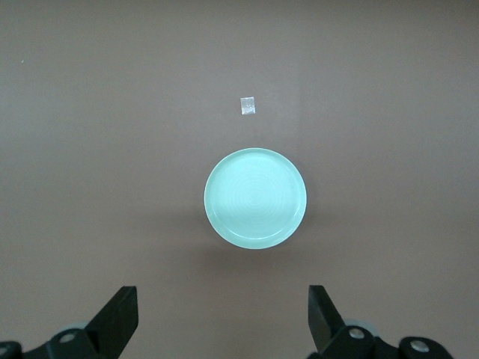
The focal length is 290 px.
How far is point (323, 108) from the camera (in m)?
0.515
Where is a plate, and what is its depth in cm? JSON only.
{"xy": [255, 190], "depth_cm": 53.3}
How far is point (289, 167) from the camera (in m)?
0.521
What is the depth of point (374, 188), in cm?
52.8
